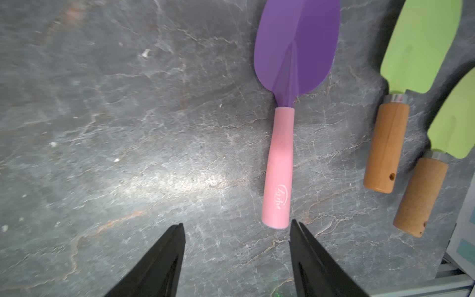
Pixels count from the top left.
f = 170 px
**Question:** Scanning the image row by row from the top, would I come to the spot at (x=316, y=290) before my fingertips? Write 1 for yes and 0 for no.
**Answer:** 0

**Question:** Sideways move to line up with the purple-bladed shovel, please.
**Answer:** right: 54 mm

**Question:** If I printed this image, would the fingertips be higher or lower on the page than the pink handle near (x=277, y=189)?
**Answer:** lower

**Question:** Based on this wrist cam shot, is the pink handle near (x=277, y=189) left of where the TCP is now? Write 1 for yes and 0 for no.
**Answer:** 0

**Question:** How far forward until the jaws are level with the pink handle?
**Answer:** 53 mm

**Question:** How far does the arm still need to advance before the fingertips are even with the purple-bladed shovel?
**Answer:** 104 mm

